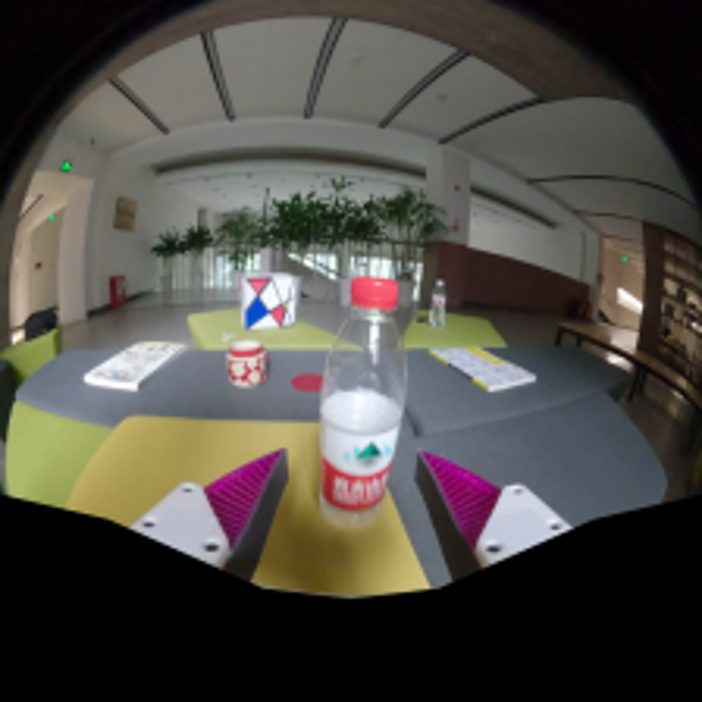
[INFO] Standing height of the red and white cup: 0.088m.
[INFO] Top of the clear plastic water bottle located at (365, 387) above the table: 0.262m.
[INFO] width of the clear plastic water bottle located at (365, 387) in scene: 0.059m.
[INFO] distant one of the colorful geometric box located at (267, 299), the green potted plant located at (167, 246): The green potted plant.
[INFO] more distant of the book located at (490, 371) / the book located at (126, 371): The book located at (490, 371).
